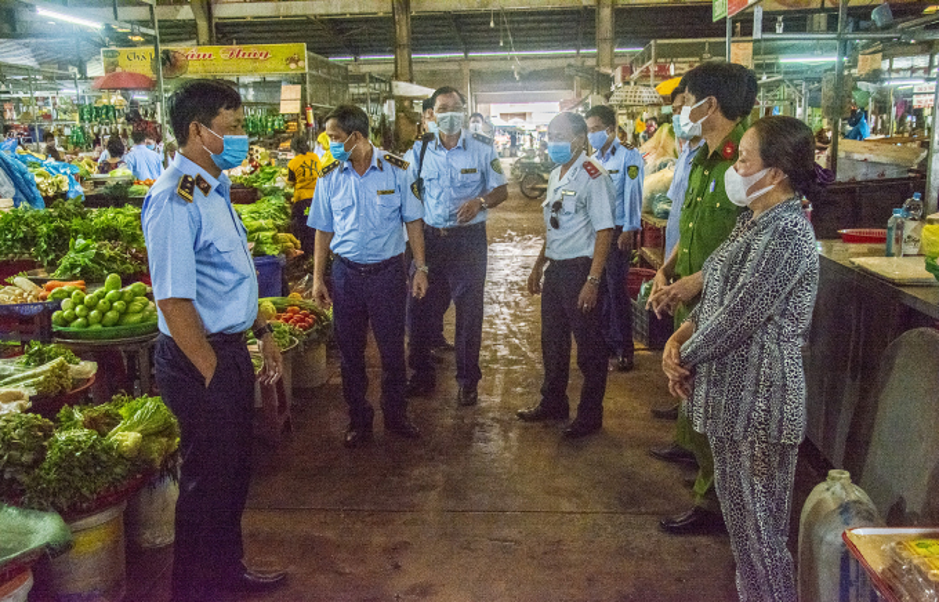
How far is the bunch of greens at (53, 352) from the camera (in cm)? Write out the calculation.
Edges: (20, 358), (79, 358)
Physical size ≈ 27.9 cm
Size in pixels = 79 − 20 = 59 px
Focal length ≈ 770 px
Distance = focal length × physical size ÷ size in pixels = 770 × 27.9 ÷ 59 = 364.1 cm
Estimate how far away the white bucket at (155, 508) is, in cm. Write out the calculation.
Edges: (156, 480), (156, 548)
Physical size ≈ 30.0 cm
Size in pixels = 548 − 480 = 68 px
Distance = focal length × physical size ÷ size in pixels = 770 × 30.0 ÷ 68 = 339.7 cm
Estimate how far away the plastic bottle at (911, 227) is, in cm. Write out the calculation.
Edges: (914, 192), (913, 255)
Physical size ≈ 29.9 cm
Size in pixels = √((914 − 913)² + (255 − 192)²) = 63 px
Distance = focal length × physical size ÷ size in pixels = 770 × 29.9 ÷ 63 = 365.4 cm
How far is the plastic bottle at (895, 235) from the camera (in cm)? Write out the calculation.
Edges: (896, 208), (893, 256)
Physical size ≈ 23.3 cm
Size in pixels = √((896 − 893)² + (256 − 208)²) = 48 px
Distance = focal length × physical size ÷ size in pixels = 770 × 23.3 ÷ 48 = 373.8 cm
